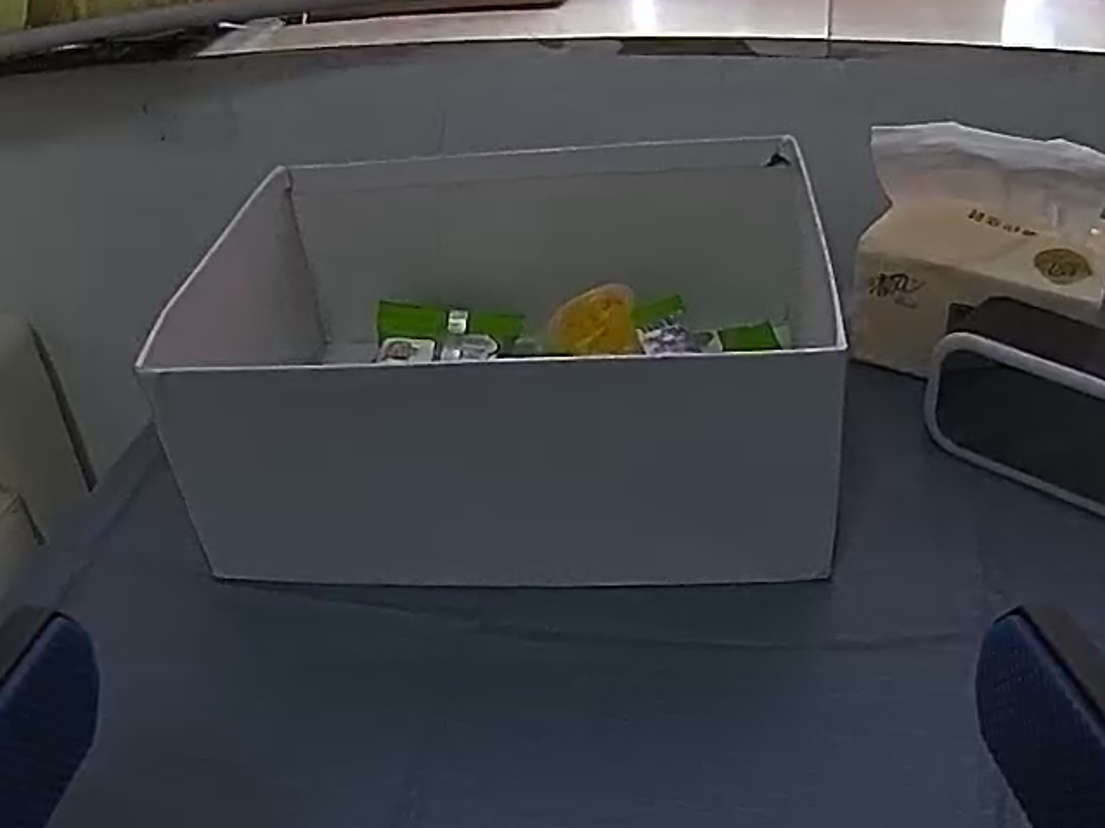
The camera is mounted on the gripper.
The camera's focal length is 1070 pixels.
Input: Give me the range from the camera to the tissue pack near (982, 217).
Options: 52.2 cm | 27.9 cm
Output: 52.2 cm
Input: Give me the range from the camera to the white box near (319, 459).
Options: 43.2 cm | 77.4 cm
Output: 43.2 cm
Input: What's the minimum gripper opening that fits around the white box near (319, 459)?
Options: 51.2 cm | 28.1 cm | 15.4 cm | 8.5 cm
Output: 28.1 cm
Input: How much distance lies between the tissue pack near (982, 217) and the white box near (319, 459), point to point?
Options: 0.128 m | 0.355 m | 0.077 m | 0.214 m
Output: 0.355 m
